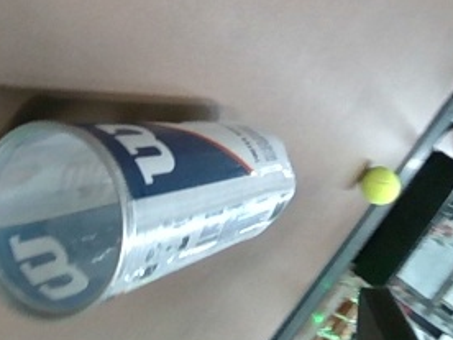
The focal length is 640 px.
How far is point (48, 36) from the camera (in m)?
0.246
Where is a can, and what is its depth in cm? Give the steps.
Location: (86, 212)
Edges: (132, 124), (132, 289)
Span in the image = 289 - 124 = 165 px
Actual span ≈ 6.8 cm
Distance from the camera = focal length × actual span / span in the image = 640 × 6.8 / 165 = 26.4 cm
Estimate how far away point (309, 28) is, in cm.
47.5
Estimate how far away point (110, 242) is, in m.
0.241
